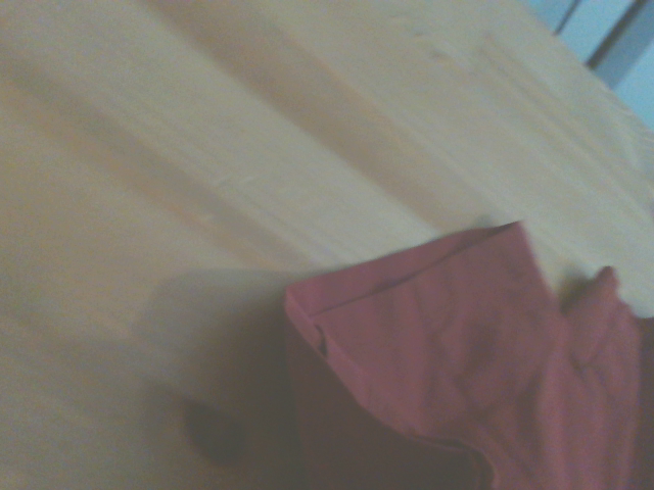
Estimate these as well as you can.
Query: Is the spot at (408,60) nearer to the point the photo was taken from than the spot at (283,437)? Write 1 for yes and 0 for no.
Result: 0
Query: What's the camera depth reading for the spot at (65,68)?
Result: Roughly 19.1 centimeters.
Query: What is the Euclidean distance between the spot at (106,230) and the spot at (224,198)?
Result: Around 4.0 centimeters, point to point.
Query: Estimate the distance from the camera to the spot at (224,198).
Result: The spot at (224,198) sits about 20.5 centimeters away.
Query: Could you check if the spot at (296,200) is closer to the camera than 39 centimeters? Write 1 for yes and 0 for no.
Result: 1
